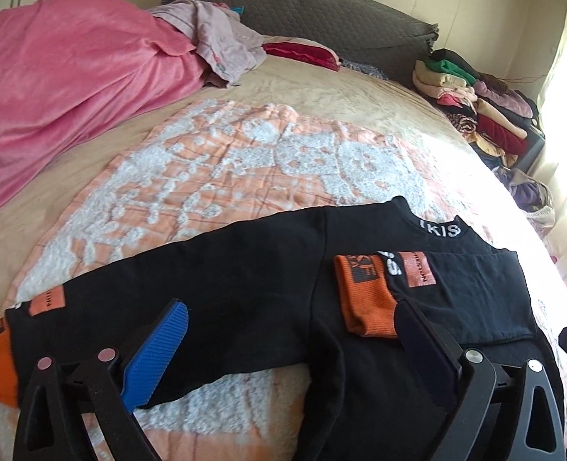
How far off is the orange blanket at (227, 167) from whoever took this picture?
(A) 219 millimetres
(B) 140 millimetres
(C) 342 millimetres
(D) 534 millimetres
(C) 342 millimetres
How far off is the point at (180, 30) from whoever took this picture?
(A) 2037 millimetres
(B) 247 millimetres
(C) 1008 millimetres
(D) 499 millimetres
(D) 499 millimetres
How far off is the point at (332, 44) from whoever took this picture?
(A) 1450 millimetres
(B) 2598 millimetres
(A) 1450 millimetres
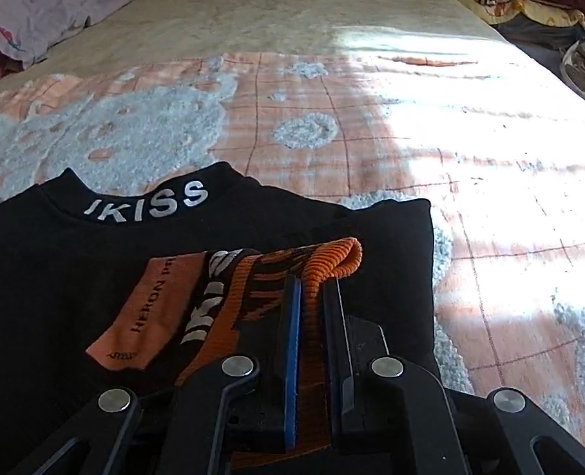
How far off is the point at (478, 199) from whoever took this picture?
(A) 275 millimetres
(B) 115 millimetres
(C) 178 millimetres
(A) 275 millimetres
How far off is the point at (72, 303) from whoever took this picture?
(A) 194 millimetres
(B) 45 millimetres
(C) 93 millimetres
(A) 194 millimetres
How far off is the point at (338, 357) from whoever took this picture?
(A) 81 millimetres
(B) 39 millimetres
(A) 81 millimetres
